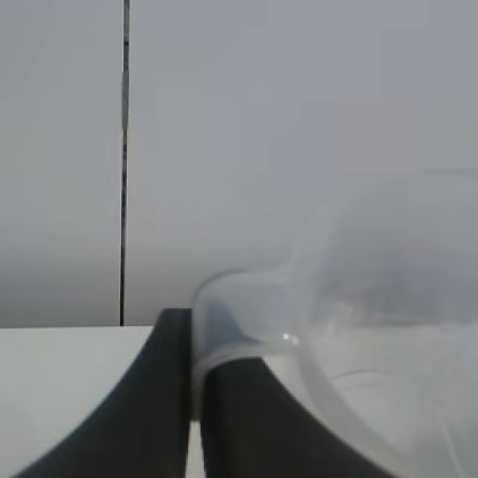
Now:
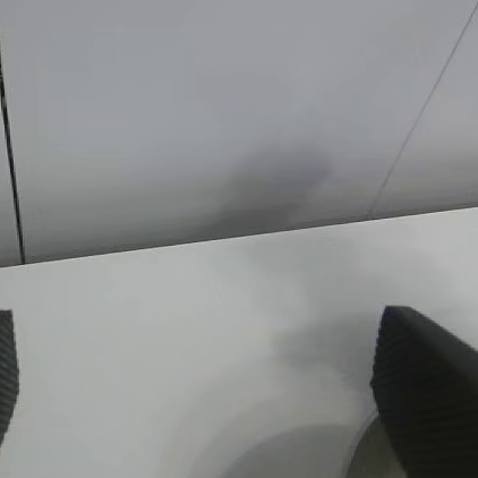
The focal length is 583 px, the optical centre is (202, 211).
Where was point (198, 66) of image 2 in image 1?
[288, 109]
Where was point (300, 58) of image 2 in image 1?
[389, 106]
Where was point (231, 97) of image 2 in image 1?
[321, 146]
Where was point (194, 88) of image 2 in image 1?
[284, 133]
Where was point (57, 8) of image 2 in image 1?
[161, 43]
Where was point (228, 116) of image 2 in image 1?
[317, 166]
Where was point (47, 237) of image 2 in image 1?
[133, 291]
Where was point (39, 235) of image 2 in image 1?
[125, 287]
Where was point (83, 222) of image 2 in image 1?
[169, 277]
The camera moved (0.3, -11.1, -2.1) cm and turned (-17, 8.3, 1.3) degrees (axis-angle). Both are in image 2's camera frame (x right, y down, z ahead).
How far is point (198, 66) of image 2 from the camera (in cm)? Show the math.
In image 1: (288, 109)
Lens distortion: small
With the camera's turn undone = (288, 109) rotated by (17, -8.3, -1.3) degrees = (202, -84)
Disparity in y = -84 - 66 = -150 px
Pixels from centre = -84 - 211 = -295 px
Depth = (focal length · move down - pixels from centre · move ahead) / disparity = (583 · (-11.1) - (-295) · (-2.1)) / (-150) = (-6471.3 - 619.5) / (-150) = -7090.8 / (-150) = 47.3 cm
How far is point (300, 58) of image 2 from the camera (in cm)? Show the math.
In image 1: (389, 106)
Lens distortion: small
With the camera's turn undone = (389, 106) rotated by (17, -8.3, -1.3) degrees = (309, -85)
Disparity in y = -85 - 58 = -143 px
Pixels from centre = -85 - 211 = -296 px
Depth = (focal length · move down - pixels from centre · move ahead) / disparity = (583 · (-11.1) - (-296) · (-2.1)) / (-143) = (-6471.3 - 621.6) / (-143) = -7092.9 / (-143) = 49.6 cm
